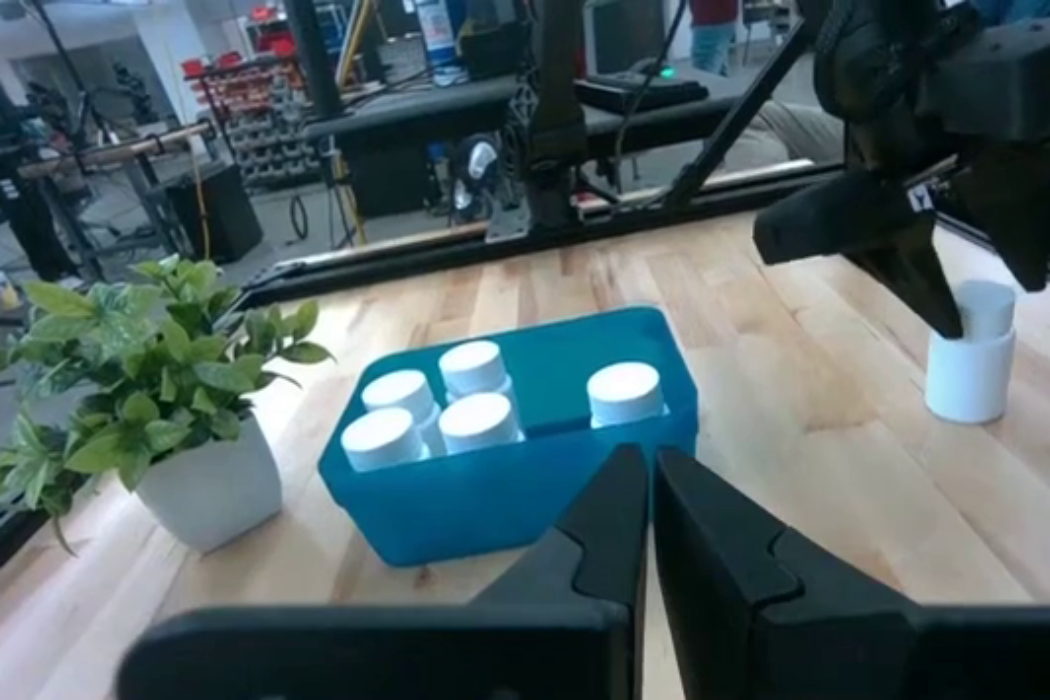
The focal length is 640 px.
### How wide does the hand have to open to take the bottle @ (621, 387)?
3cm

### Tell me: the white pot or the bottle @ (621, 387), which is nearer the camera?
The bottle

### How far is the plant from me, looking through this camera?
31cm

